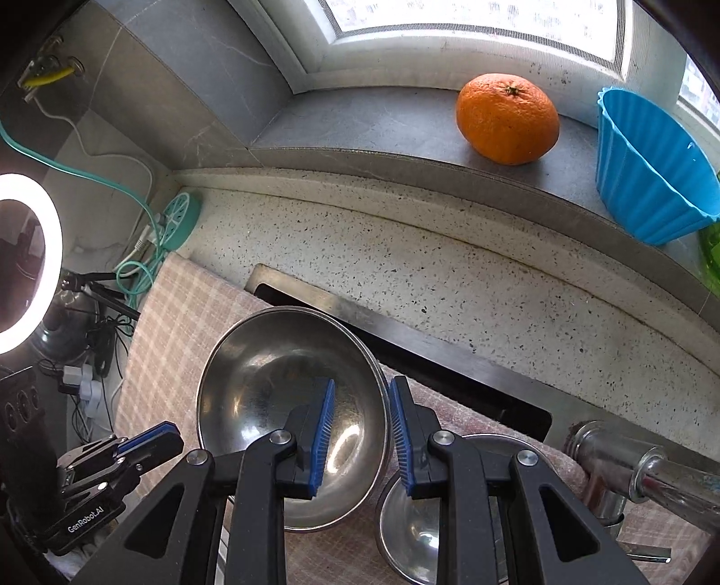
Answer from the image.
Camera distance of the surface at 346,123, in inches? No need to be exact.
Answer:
~9 inches
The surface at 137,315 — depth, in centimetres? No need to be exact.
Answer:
~36 centimetres
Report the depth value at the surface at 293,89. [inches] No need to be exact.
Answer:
~11 inches
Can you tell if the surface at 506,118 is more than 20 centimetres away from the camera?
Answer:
no
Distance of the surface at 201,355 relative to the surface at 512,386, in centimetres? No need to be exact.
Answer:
~32 centimetres
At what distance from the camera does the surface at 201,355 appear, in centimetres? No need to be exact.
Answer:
~28 centimetres
